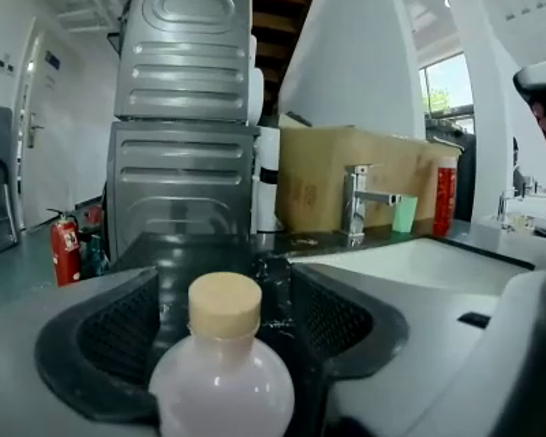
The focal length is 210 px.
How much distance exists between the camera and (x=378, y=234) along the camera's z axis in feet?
1.785

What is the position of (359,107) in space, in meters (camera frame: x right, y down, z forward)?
(0.583, -0.671, 1.184)

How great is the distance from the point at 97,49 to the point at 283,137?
287.6 cm

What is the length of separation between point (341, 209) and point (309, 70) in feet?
5.539

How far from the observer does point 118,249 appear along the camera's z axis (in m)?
0.615

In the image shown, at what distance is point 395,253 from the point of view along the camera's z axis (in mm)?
477

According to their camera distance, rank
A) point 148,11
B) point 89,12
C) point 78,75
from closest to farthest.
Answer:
point 148,11 → point 89,12 → point 78,75

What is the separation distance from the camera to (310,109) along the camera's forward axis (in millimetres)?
1730

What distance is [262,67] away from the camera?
1.741 metres

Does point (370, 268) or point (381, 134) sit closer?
point (370, 268)

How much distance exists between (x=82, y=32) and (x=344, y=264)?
10.024 ft

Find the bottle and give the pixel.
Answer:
[221,399]

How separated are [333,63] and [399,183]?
50.17 inches

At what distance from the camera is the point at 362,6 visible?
34.90 inches

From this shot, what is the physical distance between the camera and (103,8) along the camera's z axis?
0.856 m

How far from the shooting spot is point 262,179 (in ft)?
4.496

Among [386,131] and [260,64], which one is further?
[260,64]

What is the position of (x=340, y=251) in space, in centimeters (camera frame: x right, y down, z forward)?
(14.0, 7.1, 44.1)
